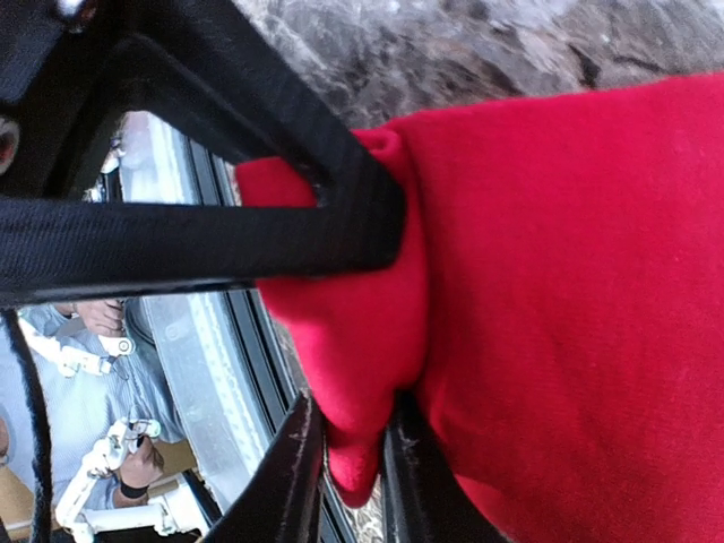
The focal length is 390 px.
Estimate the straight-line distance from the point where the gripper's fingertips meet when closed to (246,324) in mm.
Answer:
103

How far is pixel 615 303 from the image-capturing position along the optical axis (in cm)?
4.4

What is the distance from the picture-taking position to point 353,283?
0.066 meters

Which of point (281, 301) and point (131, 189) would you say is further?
point (131, 189)

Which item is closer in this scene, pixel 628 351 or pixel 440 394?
pixel 628 351

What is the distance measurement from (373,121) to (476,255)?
38mm

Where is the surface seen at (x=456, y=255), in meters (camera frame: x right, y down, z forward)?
(0.018, -0.003, 0.064)

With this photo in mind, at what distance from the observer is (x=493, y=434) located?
0.206 ft

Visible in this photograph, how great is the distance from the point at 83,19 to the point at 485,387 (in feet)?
0.278

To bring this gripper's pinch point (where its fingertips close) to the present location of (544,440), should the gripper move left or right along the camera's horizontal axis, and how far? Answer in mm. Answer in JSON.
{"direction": "right", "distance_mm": 31}

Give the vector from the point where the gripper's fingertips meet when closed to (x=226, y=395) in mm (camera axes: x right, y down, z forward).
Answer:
(-78, 46, 143)

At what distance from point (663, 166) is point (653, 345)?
2.3cm

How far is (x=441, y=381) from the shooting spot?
0.072 metres

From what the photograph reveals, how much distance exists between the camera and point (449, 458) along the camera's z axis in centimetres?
7.2

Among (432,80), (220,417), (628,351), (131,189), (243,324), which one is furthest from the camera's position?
(131,189)

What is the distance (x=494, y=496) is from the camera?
65mm

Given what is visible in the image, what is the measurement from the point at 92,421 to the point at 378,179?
102.5cm

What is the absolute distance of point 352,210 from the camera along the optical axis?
0.199ft

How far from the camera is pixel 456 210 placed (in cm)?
6.1

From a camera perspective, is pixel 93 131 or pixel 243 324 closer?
pixel 93 131

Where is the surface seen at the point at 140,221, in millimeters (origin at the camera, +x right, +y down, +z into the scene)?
(-24, -6, 41)

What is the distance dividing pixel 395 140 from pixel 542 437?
5.7 centimetres

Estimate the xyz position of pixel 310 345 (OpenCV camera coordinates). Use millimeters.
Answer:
(-7, 13, 68)

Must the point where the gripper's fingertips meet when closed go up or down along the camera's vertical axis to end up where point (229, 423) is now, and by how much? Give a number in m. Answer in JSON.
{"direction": "down", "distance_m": 0.073}

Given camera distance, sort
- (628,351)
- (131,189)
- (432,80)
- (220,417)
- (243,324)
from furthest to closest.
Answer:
(131,189)
(220,417)
(243,324)
(432,80)
(628,351)

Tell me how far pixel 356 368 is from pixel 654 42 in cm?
7.0

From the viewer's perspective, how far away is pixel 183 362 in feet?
1.106
